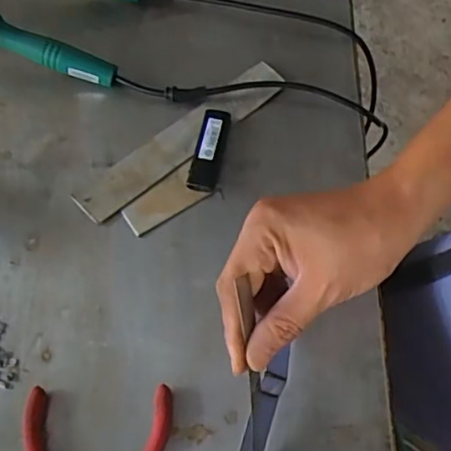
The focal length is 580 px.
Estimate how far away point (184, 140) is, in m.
0.51
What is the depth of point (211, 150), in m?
0.50
